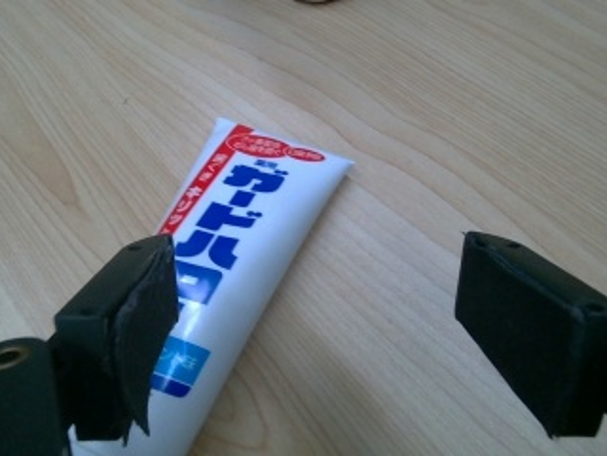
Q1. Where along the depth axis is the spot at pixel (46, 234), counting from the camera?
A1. Approx. 16.0 centimetres

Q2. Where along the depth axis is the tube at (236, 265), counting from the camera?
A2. Approx. 12.8 centimetres

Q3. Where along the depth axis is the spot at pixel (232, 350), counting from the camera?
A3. Approx. 12.6 centimetres

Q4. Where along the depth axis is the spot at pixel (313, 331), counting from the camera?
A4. Approx. 14.9 centimetres

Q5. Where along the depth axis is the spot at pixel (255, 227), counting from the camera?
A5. Approx. 13.7 centimetres

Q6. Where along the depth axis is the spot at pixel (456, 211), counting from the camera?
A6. Approx. 17.3 centimetres

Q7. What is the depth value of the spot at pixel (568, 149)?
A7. Approx. 19.0 centimetres

